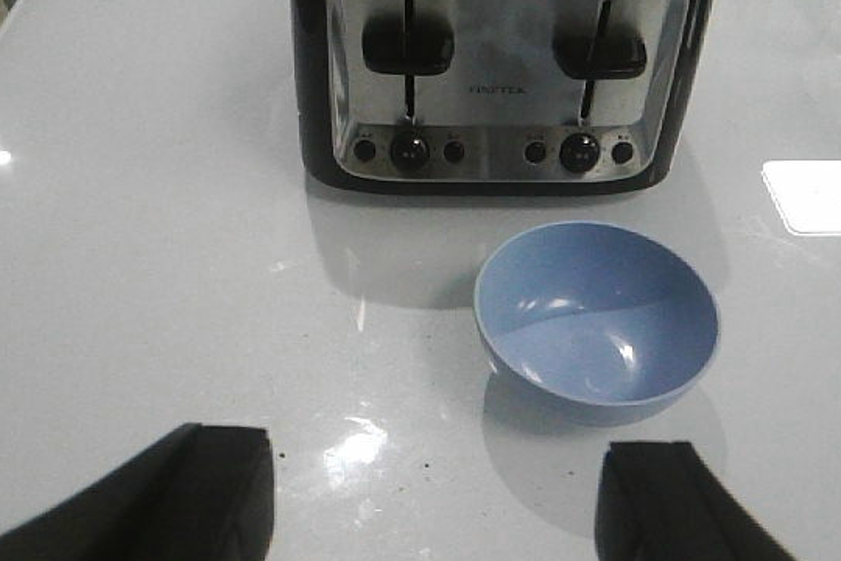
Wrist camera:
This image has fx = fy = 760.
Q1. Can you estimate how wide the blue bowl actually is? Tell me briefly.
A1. Side to side, the width of the blue bowl is about 13.1 centimetres.

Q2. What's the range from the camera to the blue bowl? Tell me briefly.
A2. The distance between the lens and the blue bowl is 47.4 centimetres.

